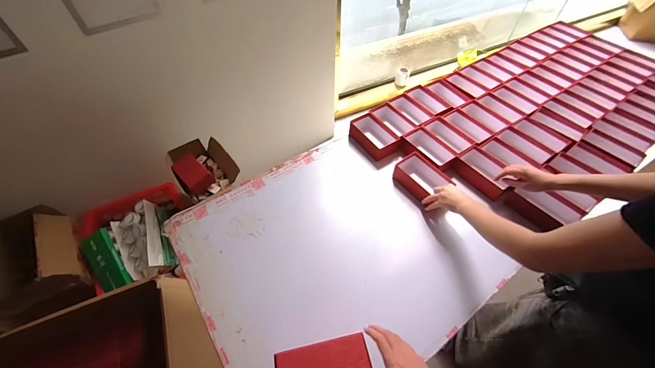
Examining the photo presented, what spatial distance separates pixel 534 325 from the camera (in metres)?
0.638

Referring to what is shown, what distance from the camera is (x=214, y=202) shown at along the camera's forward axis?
0.809 metres

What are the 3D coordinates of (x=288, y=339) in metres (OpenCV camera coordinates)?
(-0.085, 0.341, 0.619)

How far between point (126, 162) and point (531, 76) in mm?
2051

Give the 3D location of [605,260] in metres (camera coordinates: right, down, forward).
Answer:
(0.383, 0.105, 0.390)

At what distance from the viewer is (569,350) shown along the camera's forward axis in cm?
58.5

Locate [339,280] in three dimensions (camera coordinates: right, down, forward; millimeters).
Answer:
(30, 235, 689)

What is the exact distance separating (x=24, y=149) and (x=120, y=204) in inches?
17.00

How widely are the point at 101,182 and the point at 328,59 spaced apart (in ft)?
4.585

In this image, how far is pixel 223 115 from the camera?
4.474 feet

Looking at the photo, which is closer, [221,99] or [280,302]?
[280,302]

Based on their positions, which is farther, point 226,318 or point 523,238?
point 226,318

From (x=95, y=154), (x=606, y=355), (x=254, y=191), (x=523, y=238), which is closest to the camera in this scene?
(x=523, y=238)

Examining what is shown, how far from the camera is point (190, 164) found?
1.122 meters

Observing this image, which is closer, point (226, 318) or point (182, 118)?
point (226, 318)

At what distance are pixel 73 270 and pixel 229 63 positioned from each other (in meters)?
0.979

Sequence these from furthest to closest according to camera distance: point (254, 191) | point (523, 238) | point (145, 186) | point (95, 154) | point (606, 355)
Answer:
point (145, 186) → point (95, 154) → point (254, 191) → point (606, 355) → point (523, 238)

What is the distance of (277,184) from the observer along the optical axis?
2.786ft

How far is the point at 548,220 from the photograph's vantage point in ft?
2.364

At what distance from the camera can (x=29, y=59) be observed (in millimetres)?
1129

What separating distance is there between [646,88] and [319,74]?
1.400 m

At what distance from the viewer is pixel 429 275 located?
689 mm

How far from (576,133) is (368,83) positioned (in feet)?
5.212
